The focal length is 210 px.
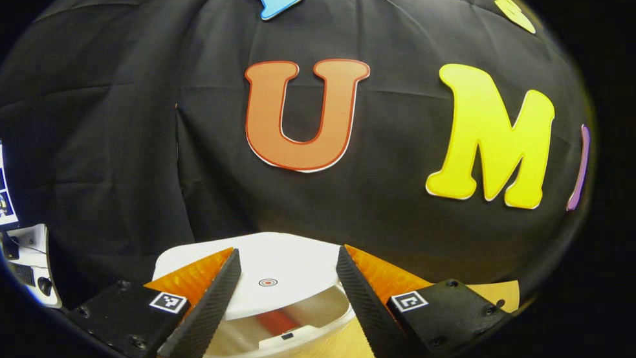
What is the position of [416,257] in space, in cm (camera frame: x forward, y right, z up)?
(41.6, 23.7, -20.9)

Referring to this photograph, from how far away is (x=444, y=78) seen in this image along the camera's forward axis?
0.980 ft

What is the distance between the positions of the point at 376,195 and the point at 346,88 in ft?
0.820

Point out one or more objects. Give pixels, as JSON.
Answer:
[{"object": "red pop can", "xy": [276, 320]}]

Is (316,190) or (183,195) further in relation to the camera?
(183,195)

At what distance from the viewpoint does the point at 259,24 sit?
410mm

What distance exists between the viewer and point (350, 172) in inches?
16.22

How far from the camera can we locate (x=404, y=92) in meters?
0.338

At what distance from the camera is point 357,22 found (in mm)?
330

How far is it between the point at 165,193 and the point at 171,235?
196 millimetres

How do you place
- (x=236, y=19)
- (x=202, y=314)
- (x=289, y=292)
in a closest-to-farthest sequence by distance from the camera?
1. (x=202, y=314)
2. (x=289, y=292)
3. (x=236, y=19)

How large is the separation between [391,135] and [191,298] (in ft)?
1.280

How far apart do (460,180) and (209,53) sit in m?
0.755

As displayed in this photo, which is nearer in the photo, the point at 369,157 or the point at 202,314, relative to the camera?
the point at 202,314

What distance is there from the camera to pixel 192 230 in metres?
0.665

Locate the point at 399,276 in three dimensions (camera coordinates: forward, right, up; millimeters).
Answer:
(102, 49, -64)

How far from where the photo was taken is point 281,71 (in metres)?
0.414

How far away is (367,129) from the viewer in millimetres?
381
